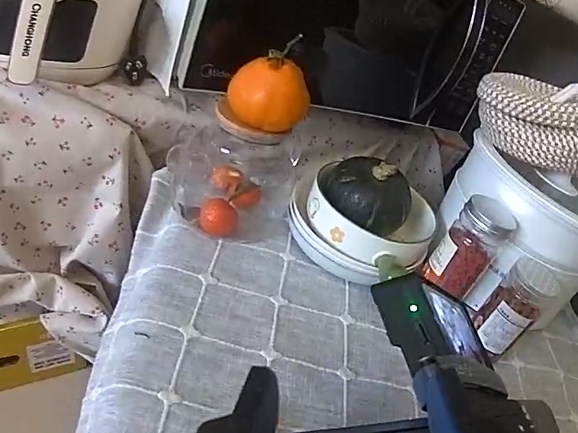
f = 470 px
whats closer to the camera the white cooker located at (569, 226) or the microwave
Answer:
The white cooker.
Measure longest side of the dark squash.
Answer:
11.0 cm.
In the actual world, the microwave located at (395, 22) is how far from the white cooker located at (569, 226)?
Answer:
32.8 cm.
